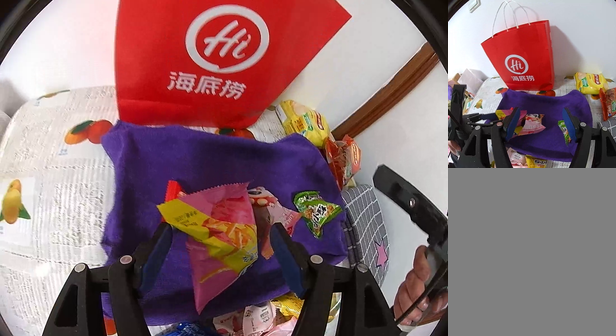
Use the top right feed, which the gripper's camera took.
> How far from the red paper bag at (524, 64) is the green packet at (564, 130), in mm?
234 mm.
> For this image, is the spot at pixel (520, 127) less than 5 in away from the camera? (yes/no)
No.
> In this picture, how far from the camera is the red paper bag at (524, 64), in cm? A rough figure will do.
25 cm.
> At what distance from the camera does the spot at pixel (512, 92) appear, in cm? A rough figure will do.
34 cm.
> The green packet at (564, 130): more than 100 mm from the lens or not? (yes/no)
Yes.
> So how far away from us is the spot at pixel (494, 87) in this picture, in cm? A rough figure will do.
46 cm.
